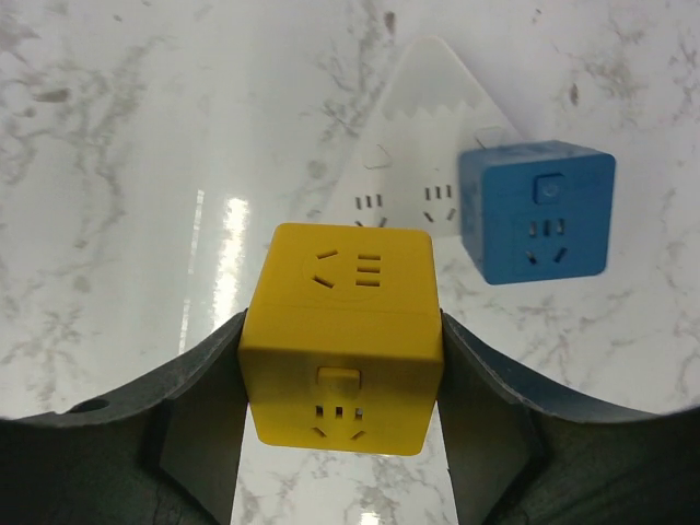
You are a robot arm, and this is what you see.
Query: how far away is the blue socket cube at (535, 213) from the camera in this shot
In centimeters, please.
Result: About 19.6 cm
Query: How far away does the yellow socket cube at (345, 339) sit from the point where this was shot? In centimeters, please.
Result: About 12.2 cm
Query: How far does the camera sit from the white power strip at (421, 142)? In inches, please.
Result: About 9.7 in
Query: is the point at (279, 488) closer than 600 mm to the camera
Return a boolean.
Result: True
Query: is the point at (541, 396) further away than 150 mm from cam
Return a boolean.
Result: False
